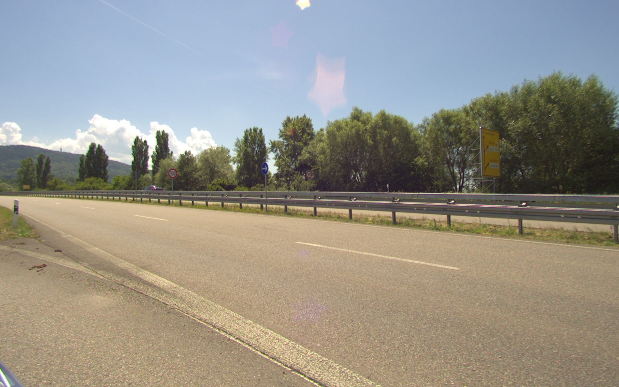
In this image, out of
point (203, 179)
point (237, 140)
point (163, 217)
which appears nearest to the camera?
point (163, 217)

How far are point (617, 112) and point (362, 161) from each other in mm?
21530

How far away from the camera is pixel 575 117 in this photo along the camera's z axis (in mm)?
26018

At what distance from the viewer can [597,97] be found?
24.6m

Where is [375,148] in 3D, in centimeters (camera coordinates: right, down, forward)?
(698, -456, 3929)

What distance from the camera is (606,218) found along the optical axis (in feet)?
28.5

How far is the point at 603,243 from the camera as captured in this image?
26.8ft

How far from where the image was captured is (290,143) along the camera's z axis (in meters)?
50.9

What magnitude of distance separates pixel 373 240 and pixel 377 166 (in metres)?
32.7

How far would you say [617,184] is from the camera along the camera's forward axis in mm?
24274

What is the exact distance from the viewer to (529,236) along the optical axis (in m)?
9.28

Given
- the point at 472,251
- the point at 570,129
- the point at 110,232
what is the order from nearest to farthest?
1. the point at 472,251
2. the point at 110,232
3. the point at 570,129

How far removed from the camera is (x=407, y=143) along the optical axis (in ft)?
125

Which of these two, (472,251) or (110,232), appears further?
(110,232)

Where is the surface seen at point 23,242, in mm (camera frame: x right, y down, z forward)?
(-7561, 1272, 9463)

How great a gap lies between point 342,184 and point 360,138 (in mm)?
6533

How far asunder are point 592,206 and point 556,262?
13.6ft

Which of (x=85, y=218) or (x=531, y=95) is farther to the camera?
(x=531, y=95)

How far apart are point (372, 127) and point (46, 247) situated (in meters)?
32.1

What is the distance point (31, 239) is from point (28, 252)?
2.68 m

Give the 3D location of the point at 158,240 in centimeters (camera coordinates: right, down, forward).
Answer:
(-393, 119, 947)

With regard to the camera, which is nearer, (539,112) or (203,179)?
(539,112)

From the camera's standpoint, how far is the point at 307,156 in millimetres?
45142
